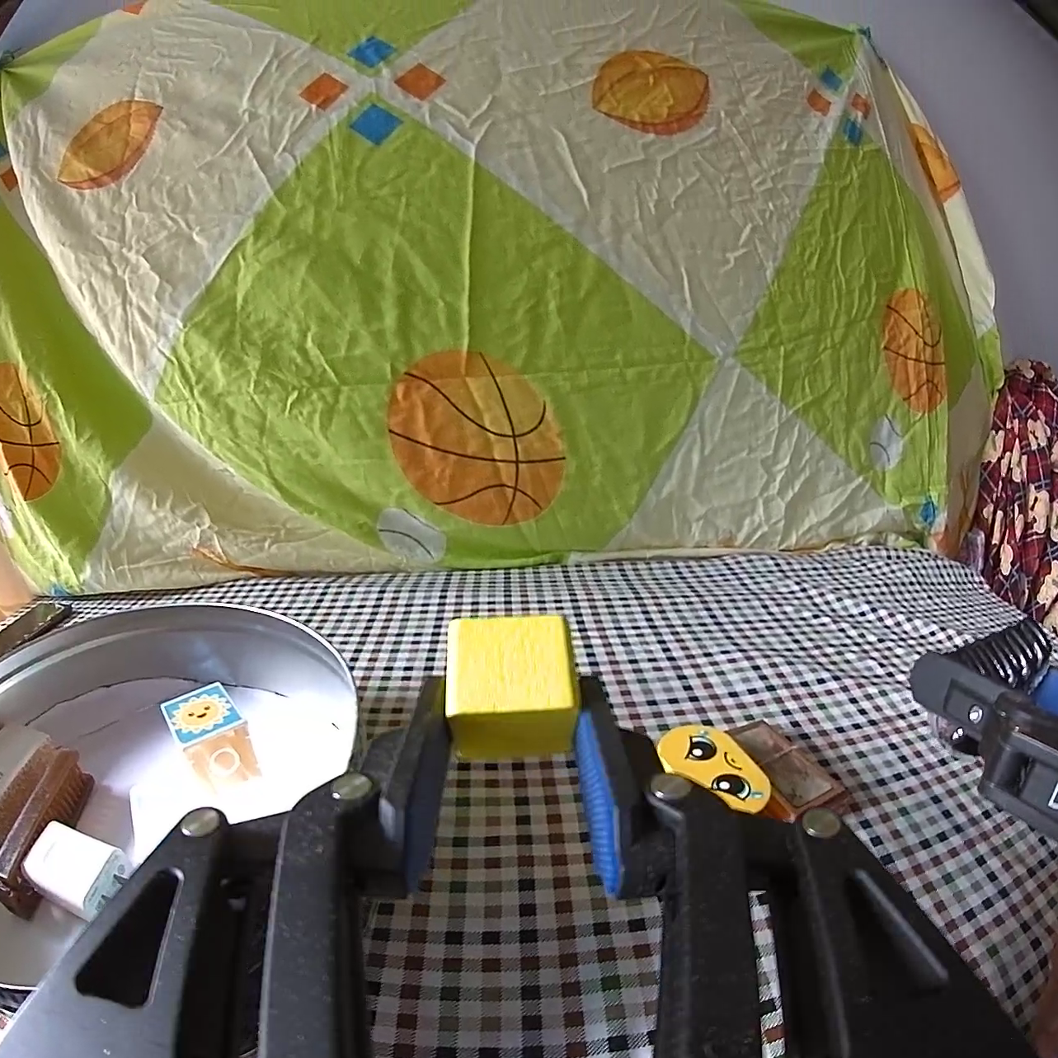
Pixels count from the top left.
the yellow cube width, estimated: 0.03 m
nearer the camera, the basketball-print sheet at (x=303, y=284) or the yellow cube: The yellow cube
